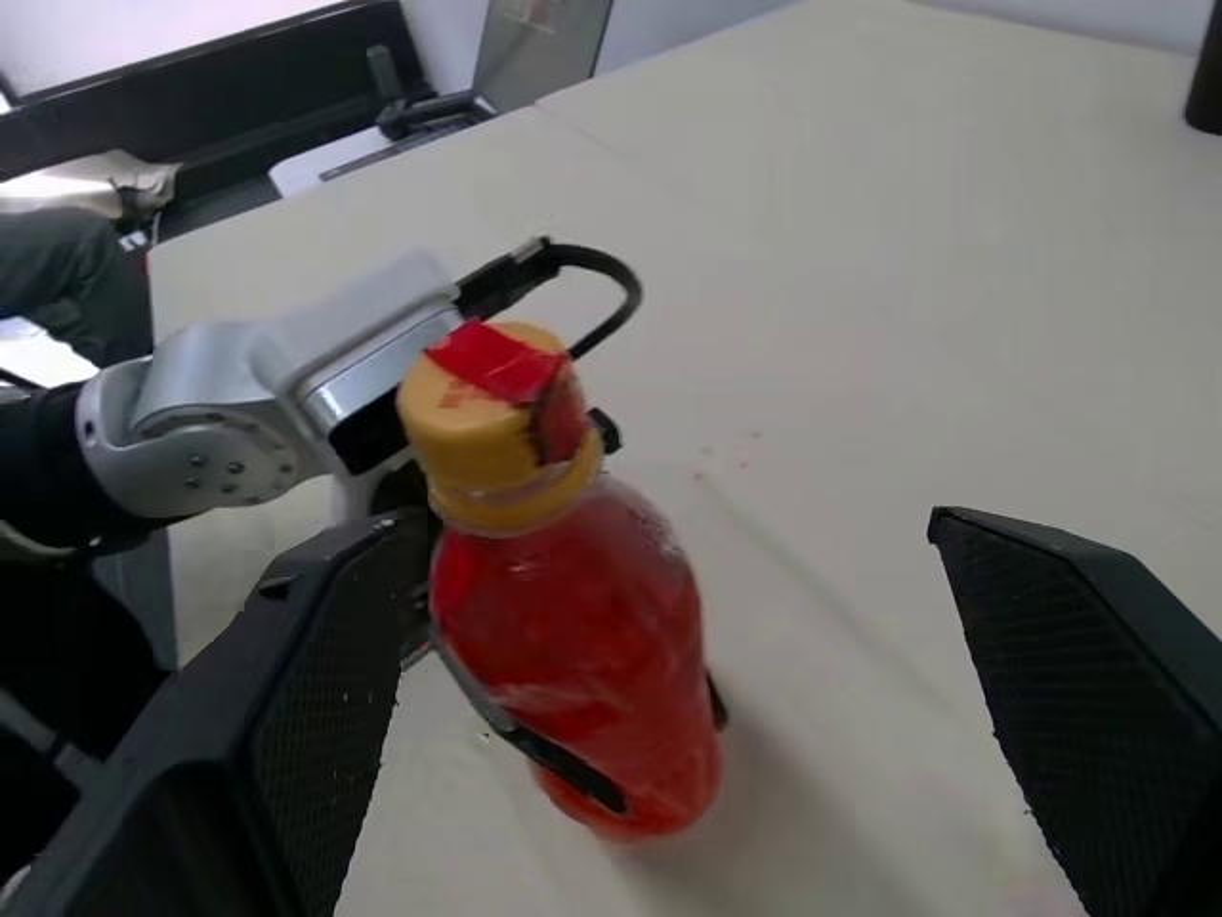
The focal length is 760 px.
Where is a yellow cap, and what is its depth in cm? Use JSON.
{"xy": [472, 440], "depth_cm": 11.3}
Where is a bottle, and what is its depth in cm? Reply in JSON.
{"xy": [562, 593], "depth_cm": 13.5}
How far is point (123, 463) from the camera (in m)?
0.254
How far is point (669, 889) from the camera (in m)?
0.235
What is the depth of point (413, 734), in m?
0.291
